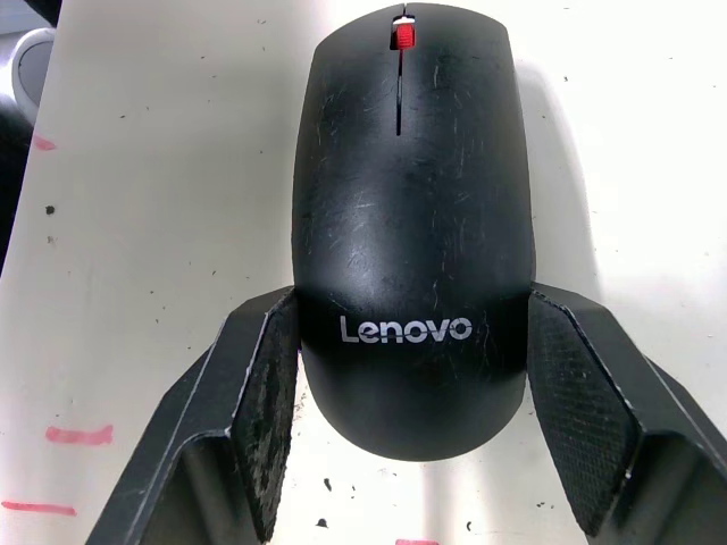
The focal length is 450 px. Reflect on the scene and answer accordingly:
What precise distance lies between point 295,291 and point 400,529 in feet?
0.229

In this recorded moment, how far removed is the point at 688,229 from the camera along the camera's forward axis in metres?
0.122

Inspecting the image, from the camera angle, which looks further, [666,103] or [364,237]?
[666,103]

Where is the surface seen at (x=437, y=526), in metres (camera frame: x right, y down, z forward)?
(0.020, 0.067, 0.114)

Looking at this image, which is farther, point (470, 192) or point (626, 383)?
point (470, 192)

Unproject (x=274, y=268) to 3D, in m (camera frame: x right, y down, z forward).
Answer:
(-0.026, 0.000, 0.133)

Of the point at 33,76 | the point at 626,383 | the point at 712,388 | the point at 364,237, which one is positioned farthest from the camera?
the point at 33,76

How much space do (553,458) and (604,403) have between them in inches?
0.94

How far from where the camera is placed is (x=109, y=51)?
0.157m

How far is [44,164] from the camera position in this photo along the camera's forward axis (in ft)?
0.492

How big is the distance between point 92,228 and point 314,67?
8.9 centimetres

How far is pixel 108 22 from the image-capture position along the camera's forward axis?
16.0cm

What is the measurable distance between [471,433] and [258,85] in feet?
0.403

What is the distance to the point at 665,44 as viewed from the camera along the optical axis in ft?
0.442

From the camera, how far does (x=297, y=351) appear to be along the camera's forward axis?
0.093 metres

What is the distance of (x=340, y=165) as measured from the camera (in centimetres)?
9.6

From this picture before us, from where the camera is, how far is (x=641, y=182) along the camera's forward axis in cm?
12.7

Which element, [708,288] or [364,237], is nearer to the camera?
[364,237]

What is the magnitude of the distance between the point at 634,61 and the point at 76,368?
0.634ft

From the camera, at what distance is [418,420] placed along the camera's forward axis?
0.284 ft

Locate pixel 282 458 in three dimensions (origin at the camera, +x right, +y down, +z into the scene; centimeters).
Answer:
(-1.4, 3.4, 7.9)

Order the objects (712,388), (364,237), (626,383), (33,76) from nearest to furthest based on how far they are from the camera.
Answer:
(626,383)
(364,237)
(712,388)
(33,76)

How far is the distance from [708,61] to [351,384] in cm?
14.2
